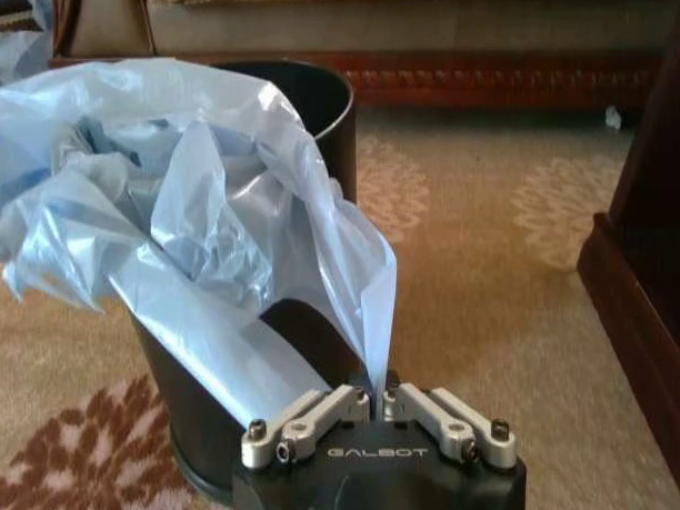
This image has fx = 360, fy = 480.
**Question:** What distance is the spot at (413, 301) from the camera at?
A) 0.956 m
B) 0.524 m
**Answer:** B

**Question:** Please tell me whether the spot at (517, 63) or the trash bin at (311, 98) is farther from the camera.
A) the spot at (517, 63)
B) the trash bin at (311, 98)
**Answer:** A

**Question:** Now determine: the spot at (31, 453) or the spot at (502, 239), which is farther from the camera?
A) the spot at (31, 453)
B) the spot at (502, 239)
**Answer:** B

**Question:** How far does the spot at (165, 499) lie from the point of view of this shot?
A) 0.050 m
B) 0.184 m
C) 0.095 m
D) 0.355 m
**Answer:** D

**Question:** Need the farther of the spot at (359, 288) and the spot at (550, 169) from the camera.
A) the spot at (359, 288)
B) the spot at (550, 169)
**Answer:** B

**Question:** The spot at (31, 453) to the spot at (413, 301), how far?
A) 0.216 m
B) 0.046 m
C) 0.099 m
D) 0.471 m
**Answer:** D

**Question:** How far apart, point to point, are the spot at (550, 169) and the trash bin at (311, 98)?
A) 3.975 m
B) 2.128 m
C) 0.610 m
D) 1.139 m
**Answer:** C

